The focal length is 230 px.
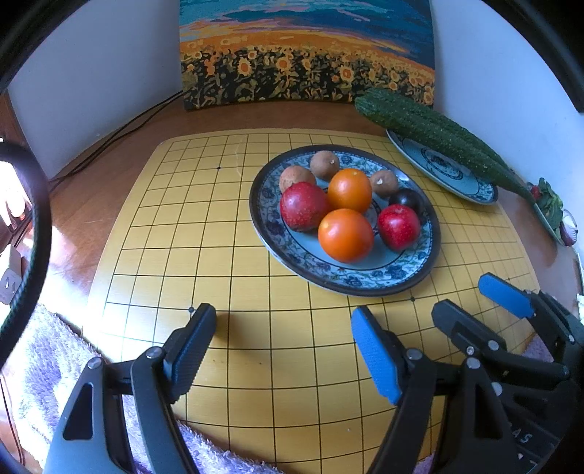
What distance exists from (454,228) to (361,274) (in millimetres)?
125

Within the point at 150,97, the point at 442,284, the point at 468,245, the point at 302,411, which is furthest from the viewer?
the point at 150,97

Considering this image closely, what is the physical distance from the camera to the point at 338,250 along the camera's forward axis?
0.389ft

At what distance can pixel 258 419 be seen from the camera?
3.52 inches

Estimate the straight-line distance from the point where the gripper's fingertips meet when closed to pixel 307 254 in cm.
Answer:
3.6

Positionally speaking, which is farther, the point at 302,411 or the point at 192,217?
the point at 192,217

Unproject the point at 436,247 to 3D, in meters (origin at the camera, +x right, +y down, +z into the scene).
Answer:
(0.111, 0.000, 0.134)

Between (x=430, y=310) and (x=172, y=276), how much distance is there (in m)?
0.17

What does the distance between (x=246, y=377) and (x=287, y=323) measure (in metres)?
0.04

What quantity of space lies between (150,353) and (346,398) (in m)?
0.10

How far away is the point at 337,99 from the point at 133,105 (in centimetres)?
37.1

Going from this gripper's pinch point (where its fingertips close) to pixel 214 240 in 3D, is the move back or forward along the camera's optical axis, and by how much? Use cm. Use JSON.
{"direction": "forward", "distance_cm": 2.0}

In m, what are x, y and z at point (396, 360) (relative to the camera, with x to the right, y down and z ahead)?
(0.041, 0.041, 0.066)

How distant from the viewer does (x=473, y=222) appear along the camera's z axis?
17.3 cm

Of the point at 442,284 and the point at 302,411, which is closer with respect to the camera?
the point at 302,411

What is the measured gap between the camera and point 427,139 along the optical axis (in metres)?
0.19

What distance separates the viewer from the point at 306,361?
10.9 cm

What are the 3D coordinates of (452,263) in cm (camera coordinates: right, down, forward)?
(13.9, 1.2, 14.5)

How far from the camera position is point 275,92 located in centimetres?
29.8

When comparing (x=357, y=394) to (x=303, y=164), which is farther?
(x=303, y=164)

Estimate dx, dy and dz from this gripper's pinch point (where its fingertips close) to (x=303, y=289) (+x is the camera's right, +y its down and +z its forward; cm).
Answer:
(1.3, -1.0, 0.2)

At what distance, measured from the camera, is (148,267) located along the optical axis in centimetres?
13.7

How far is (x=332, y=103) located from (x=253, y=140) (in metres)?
0.20

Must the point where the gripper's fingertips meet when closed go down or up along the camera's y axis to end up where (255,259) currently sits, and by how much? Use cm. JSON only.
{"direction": "up", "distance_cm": 2.8}

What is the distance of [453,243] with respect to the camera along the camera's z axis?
0.16 meters

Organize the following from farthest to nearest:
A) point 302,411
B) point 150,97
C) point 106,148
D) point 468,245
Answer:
point 150,97 > point 106,148 > point 468,245 > point 302,411

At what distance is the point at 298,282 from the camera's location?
0.14 m
